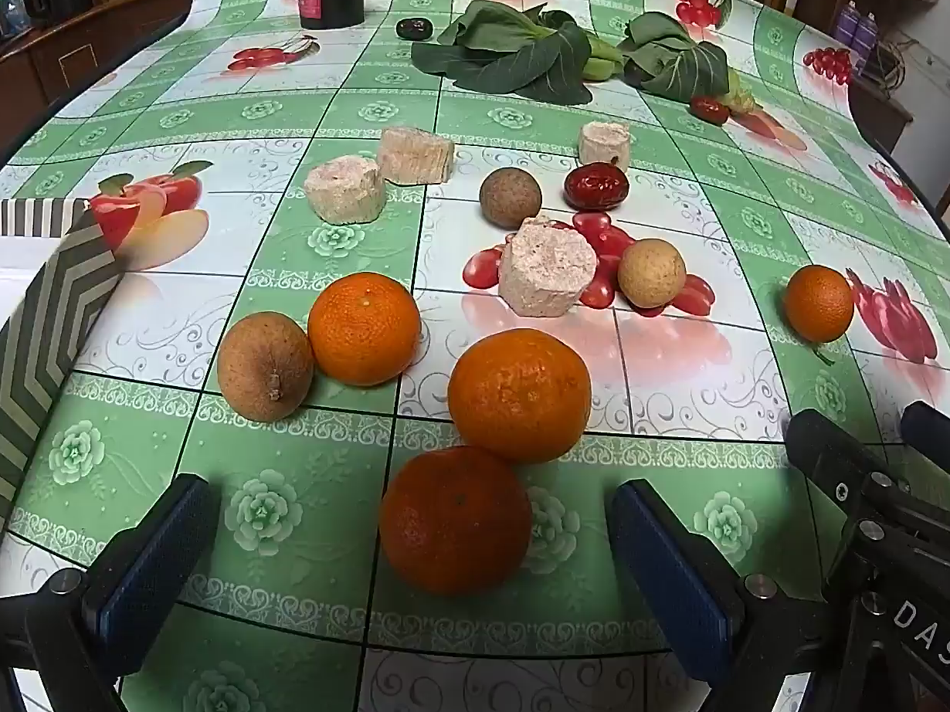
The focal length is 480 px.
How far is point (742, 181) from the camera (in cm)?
20.6
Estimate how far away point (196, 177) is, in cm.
19.4
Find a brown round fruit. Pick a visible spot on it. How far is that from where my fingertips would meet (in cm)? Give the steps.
Where the fingertips would meet: at (412, 480), depth: about 13.1 cm
Brown round fruit: at (266, 361), depth: about 11.0 cm
Ahead = object depth - fingertip depth = 11.0 - 13.1 = -2.1 cm
Right of the fingertips: about -3.5 cm
Down from the fingertips: about -3.3 cm
Total distance = sqrt(ahead^2 + right^2 + down^2) = sqrt((-2.1)^2 + (-3.5)^2 + (-3.3)^2) = 5.2 cm
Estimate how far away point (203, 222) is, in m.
0.174
